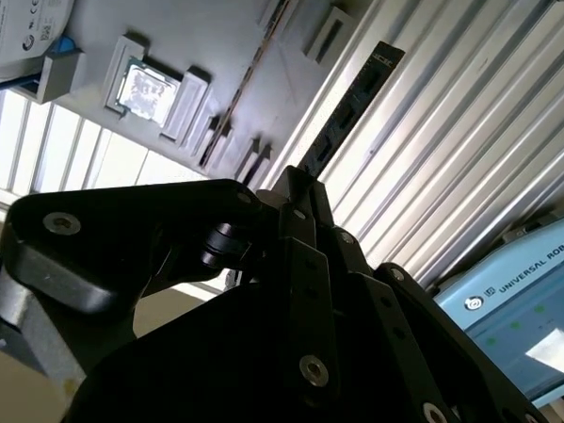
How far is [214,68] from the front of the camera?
10.37 inches

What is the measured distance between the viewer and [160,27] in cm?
25.0

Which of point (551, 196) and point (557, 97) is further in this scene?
point (551, 196)

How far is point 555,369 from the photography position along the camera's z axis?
15.83 inches

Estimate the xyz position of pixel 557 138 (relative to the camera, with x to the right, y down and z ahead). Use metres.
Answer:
(0.226, -0.059, 0.300)

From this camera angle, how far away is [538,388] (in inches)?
16.39

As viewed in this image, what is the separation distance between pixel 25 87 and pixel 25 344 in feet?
0.720

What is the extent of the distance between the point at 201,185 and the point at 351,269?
0.159 ft

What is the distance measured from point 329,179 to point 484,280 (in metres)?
0.165

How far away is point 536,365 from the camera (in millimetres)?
397

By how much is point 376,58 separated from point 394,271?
78 mm

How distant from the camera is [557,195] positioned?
0.327m

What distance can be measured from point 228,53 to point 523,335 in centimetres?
38.5

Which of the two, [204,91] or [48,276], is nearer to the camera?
[48,276]

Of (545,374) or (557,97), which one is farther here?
(545,374)

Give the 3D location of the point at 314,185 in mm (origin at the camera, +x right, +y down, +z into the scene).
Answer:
(13, -10, 146)

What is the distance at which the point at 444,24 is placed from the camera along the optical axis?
0.256m

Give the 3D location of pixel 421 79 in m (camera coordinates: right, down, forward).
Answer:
(0.104, -0.098, 0.275)

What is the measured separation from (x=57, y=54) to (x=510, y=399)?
0.937 feet

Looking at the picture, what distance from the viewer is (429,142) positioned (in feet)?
0.987

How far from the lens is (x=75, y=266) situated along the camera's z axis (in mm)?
67

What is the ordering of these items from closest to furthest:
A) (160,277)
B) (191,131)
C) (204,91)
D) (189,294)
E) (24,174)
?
1. (160,277)
2. (204,91)
3. (191,131)
4. (24,174)
5. (189,294)

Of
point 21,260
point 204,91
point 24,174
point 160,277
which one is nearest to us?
point 21,260
